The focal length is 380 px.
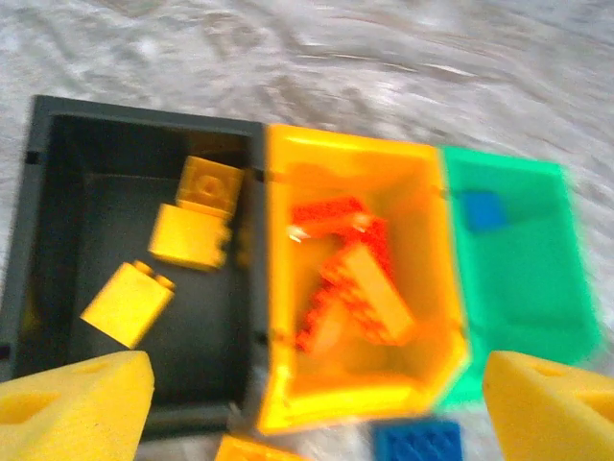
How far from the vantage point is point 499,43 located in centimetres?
43.3

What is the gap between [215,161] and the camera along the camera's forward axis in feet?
0.805

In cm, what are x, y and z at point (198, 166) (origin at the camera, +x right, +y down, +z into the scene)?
(-7.2, -4.1, 23.8)

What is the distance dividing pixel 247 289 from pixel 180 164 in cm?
9.9

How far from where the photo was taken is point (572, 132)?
0.437 meters

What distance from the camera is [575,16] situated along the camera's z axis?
1.526 ft

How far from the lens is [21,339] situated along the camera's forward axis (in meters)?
0.165

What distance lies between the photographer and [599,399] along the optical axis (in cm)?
6.7

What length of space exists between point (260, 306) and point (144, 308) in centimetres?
7.4

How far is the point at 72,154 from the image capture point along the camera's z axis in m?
0.220

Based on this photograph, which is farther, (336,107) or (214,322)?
(336,107)

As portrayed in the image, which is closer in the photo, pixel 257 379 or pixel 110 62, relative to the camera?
pixel 257 379

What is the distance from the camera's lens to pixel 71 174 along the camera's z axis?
0.726 ft

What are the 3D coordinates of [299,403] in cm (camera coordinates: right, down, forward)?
(-0.7, 10.2, 22.3)

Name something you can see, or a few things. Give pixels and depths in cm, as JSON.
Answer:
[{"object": "black bin", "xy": [96, 125], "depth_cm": 19.9}, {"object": "yellow-orange bin", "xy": [346, 144], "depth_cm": 23.9}, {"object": "green bin", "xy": [518, 289], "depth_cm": 32.5}]

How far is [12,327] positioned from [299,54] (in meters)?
0.294

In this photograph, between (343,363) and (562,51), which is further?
(562,51)

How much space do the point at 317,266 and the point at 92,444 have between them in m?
0.223
